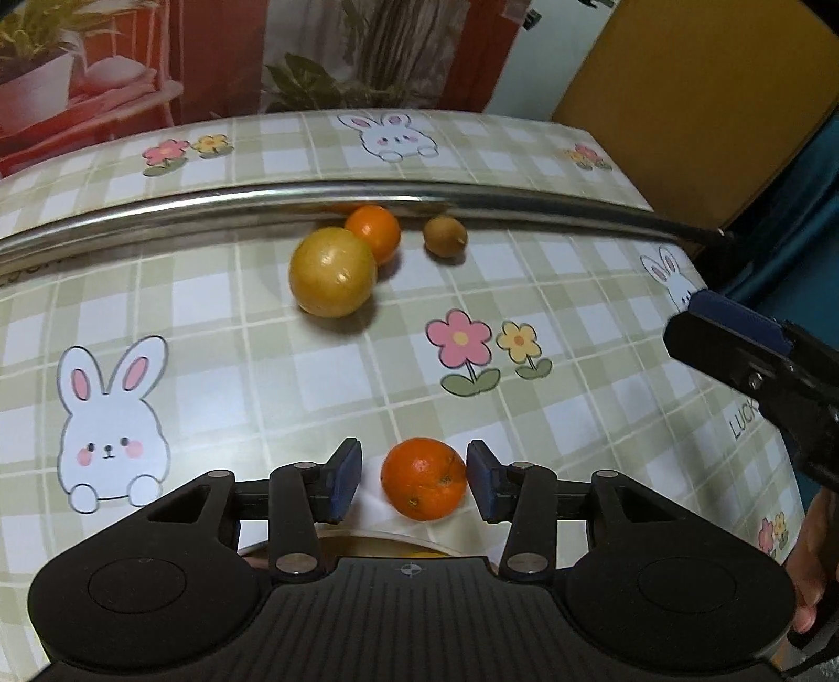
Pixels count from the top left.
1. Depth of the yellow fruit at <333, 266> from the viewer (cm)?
17.9 cm from the camera.
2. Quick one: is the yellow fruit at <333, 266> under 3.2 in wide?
Yes
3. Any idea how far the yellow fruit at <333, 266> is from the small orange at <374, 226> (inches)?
It's about 1.7 in.
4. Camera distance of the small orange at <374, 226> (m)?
It's 0.207 m away.
